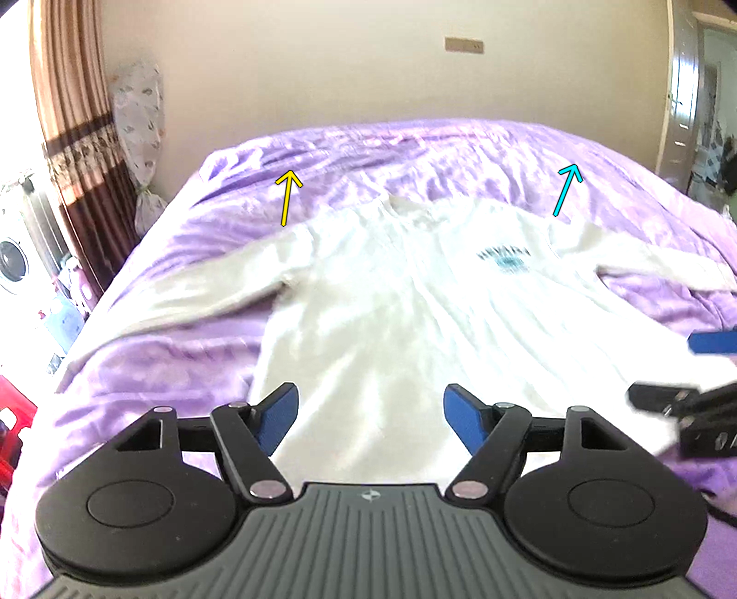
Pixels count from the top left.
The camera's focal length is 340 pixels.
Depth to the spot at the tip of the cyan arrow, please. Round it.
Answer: About 80 cm.
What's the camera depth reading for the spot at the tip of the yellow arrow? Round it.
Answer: About 81 cm.
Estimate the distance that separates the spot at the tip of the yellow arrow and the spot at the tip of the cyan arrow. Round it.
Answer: About 79 cm.
